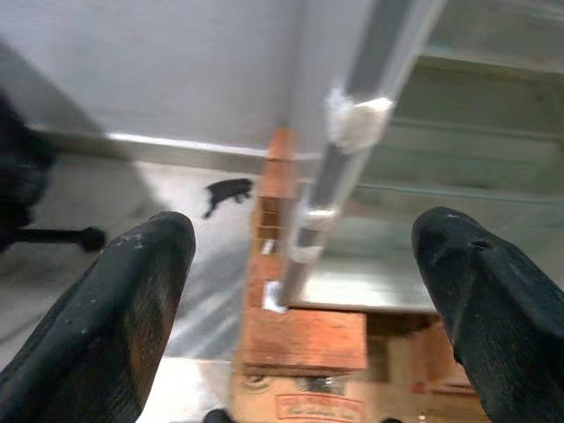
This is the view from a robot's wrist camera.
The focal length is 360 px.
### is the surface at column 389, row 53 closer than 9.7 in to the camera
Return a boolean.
True

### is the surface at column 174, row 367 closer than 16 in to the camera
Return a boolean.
False

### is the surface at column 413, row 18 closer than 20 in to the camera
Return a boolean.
True

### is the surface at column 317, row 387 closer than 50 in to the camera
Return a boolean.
True

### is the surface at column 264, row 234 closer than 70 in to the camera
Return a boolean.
True

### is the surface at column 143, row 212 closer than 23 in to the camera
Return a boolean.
False

